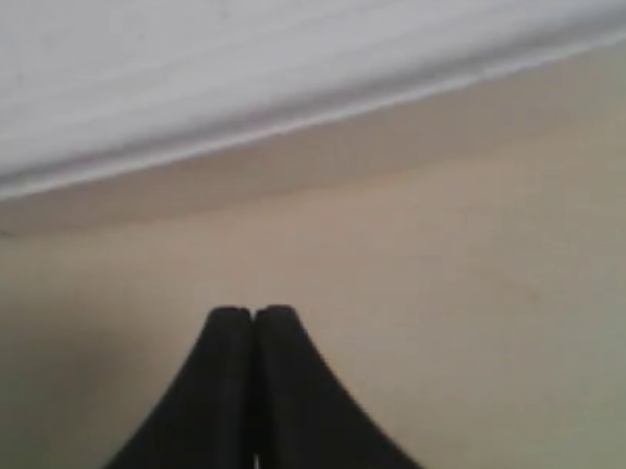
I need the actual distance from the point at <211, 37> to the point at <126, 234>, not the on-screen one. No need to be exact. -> 88 millimetres.
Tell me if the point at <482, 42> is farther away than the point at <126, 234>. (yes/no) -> No.
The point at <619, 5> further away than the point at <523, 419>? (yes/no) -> No.
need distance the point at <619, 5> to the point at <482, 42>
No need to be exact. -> 17 millimetres.
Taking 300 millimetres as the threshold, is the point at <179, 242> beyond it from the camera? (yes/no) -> No.
